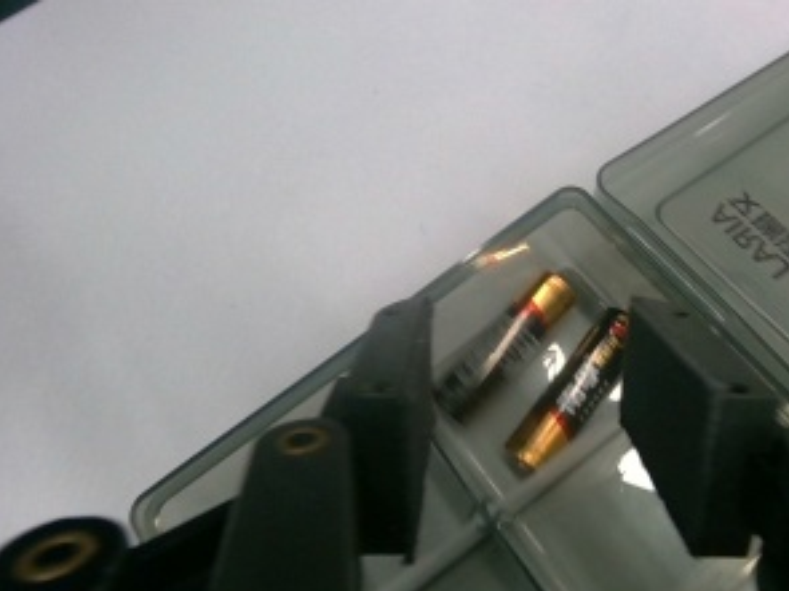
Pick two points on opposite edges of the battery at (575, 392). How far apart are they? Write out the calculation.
Physical span ≈ 1.4 cm
Edges: (554, 377), (595, 407)
Apparent span = √((595 − 554)² + (407 − 377)²) = 51 px
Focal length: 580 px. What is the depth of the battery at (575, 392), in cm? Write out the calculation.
Depth = focal length × physical span / apparent span = 580 × 1.4 / 51 = 15.9 cm
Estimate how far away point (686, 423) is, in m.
0.082
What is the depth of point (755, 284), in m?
0.164
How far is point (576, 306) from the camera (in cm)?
17.2
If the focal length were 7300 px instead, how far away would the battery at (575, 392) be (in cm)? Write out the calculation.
Depth = focal length × physical span / apparent span = 7300 × 1.4 / 51 = 200.4 cm
